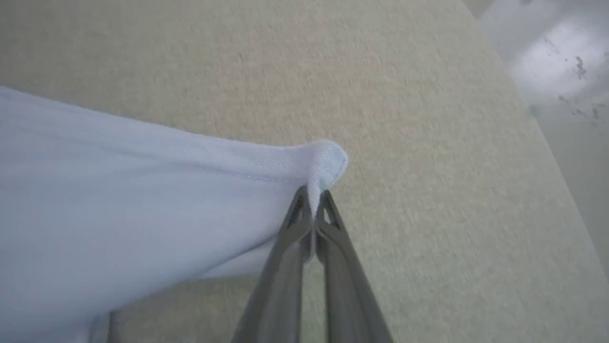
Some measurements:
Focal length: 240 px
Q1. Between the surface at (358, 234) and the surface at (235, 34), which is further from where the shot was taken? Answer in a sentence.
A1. Of the surface at (235, 34) and the surface at (358, 234), the more distant from the viewpoint is the surface at (235, 34).

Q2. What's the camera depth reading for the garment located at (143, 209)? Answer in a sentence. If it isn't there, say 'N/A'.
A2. The camera sees the garment located at (143, 209) at a depth of 13.4 centimeters.

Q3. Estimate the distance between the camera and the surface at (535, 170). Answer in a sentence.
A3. The surface at (535, 170) is at a depth of 18.2 centimeters.

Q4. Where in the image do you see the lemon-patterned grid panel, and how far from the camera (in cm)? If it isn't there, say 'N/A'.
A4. N/A

